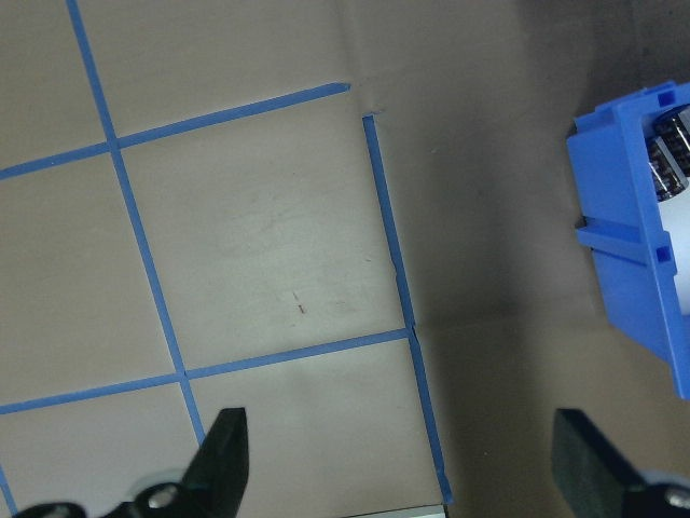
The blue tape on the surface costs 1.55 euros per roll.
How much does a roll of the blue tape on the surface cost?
A roll of the blue tape costs 1.55 euros.
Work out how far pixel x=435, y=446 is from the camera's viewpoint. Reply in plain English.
20.2 inches.
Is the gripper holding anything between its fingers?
No, nothing is held.
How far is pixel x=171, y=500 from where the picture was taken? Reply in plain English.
It's about 4.0 inches away.
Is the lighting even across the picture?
No, the surface is brighter toward the lower left and darker toward the upper right.
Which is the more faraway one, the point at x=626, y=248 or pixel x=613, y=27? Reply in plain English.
Pixel x=613, y=27 is farther.
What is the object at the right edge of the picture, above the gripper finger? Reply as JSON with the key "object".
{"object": "blue plastic bin"}
